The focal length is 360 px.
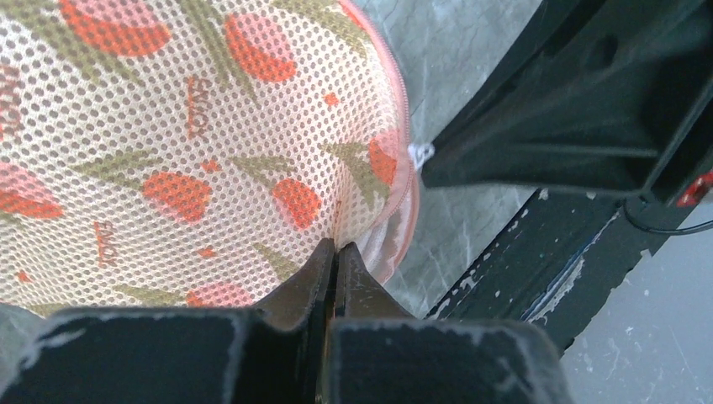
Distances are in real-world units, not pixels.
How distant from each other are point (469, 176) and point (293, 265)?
0.265ft

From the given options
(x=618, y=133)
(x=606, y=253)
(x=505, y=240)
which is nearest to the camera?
(x=618, y=133)

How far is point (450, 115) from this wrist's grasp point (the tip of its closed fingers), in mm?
118

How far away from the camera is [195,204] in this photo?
0.138 m

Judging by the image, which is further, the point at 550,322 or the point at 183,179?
the point at 550,322

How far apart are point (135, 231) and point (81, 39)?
0.221ft

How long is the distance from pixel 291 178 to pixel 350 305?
76mm

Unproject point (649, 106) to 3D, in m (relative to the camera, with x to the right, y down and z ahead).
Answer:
(0.092, -0.031, 0.112)

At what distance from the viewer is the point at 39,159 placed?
12.4 cm

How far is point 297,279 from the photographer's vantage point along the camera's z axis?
3.86 inches

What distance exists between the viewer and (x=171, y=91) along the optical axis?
128 mm

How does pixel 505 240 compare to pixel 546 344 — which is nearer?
pixel 546 344

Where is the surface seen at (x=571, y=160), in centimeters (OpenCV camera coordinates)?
(8.0, -1.6, 13.4)

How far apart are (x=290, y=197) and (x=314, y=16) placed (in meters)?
0.069

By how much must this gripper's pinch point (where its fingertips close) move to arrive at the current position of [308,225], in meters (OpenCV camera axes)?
(-0.013, -0.009, 0.001)

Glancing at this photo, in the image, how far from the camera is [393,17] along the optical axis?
0.652 feet

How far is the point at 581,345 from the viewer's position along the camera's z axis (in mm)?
281

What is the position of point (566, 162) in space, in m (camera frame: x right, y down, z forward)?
(0.079, -0.016, 0.135)

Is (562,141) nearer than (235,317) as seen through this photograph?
No

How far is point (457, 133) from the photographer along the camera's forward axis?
138 mm

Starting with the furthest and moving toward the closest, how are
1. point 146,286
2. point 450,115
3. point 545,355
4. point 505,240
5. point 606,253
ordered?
point 606,253 → point 505,240 → point 450,115 → point 146,286 → point 545,355

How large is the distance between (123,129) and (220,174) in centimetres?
3.6

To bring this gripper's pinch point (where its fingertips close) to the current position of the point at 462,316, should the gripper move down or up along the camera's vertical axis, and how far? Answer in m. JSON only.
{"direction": "down", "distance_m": 0.058}

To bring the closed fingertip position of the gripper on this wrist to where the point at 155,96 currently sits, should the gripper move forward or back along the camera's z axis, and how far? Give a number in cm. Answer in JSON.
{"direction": "back", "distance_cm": 2.2}

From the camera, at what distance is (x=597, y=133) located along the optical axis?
12.0 centimetres

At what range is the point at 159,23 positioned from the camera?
12.4 centimetres

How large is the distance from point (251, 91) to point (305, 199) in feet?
0.151
